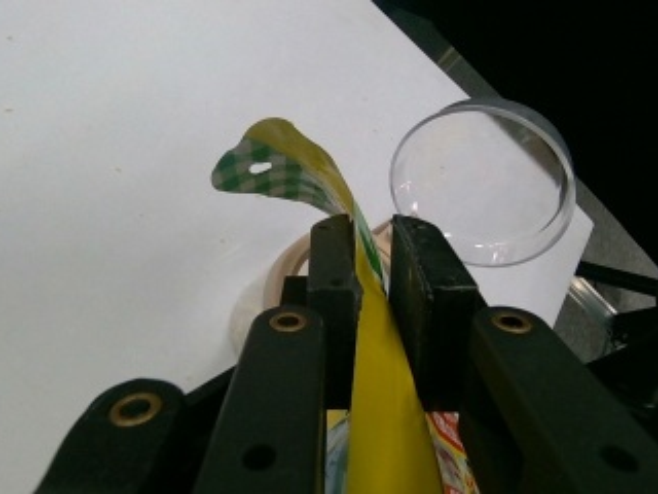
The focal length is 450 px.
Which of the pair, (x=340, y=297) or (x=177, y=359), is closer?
(x=340, y=297)

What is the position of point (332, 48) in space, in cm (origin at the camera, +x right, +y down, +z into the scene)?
(0.3, -17.3, 38.7)

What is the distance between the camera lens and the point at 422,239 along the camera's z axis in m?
0.10

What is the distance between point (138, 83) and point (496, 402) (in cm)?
31.4

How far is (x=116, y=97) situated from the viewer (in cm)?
29.3

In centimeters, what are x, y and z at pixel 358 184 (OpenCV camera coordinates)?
(2.4, -5.0, 35.5)

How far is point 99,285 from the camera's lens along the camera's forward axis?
0.25 metres

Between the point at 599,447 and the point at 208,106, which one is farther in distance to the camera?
the point at 208,106

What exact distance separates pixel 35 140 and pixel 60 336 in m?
0.12

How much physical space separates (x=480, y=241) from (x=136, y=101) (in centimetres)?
23.9

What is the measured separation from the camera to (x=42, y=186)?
0.26 meters

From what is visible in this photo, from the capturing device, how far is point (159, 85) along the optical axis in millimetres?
309

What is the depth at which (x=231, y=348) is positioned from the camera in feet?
0.90

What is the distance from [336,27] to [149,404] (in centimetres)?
40.1

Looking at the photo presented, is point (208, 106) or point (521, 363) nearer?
point (521, 363)

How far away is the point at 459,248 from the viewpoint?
0.22m

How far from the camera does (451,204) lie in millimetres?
214

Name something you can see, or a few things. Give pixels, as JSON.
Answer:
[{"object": "clear cup", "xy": [484, 171]}]
